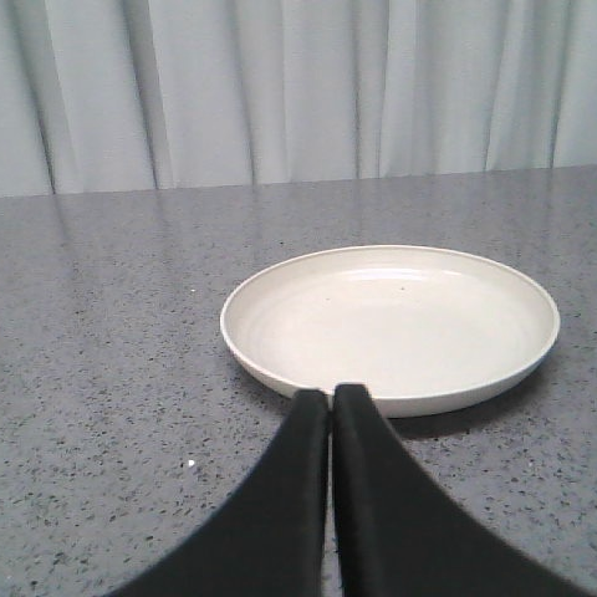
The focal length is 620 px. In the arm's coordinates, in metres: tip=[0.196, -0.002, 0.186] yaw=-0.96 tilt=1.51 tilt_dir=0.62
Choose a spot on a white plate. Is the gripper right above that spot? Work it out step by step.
White plate: pixel (439, 328)
Going straight down, the gripper lands: below the image
Error right in the image ≈ 0.068 m
Error up in the image ≈ 0.237 m
Image right, in the arm's axes = (cos(yaw), sin(yaw)) = (cos(-0.96), sin(-0.96)) = (0.574, -0.819)
Image up, in the arm's axes = (-sin(yaw), cos(yaw)) = (0.819, 0.574)
Move = error right · image right + error up · image up = 0.068 · (0.574, -0.819) + 0.237 · (0.819, 0.574) = (0.233, 0.080) m
Goal = tip + move = (0.196, -0.002) + (0.233, 0.080) = (0.429, 0.078) m
Distance to move = √(0.233² + 0.080²) = 0.246 m
Lined up (within 0.02 m)? 0.246 ≥ 0.02, so no
